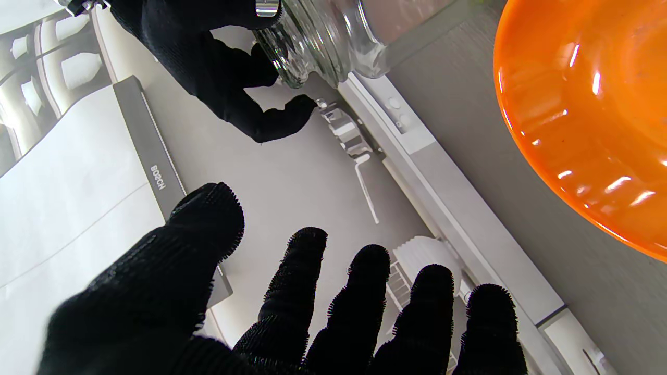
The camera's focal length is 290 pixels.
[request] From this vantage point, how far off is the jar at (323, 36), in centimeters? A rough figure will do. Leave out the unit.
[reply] 20
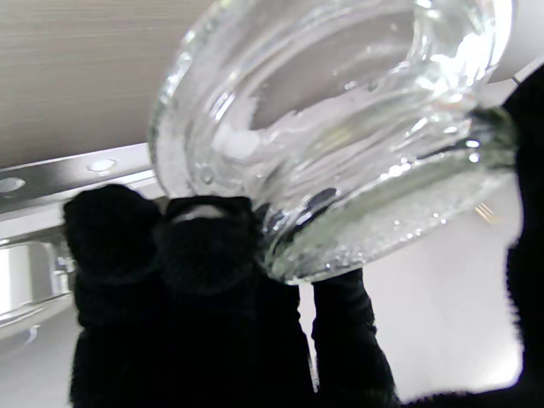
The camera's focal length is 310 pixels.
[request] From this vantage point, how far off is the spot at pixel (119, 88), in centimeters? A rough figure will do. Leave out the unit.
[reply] 32
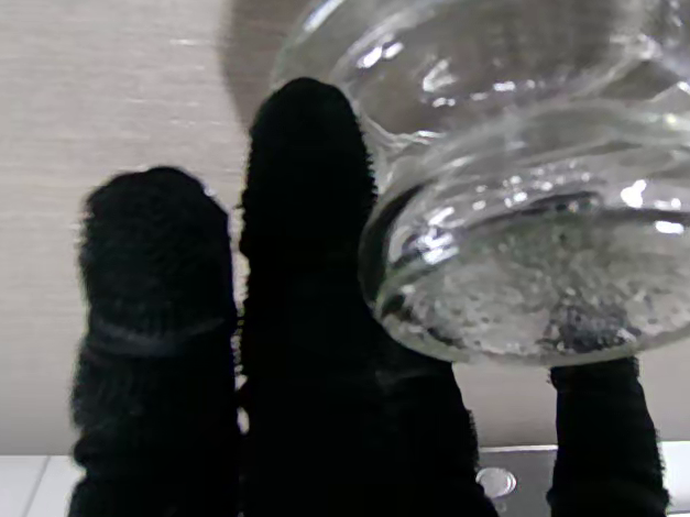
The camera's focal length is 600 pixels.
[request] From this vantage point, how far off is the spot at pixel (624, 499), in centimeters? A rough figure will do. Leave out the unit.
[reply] 11
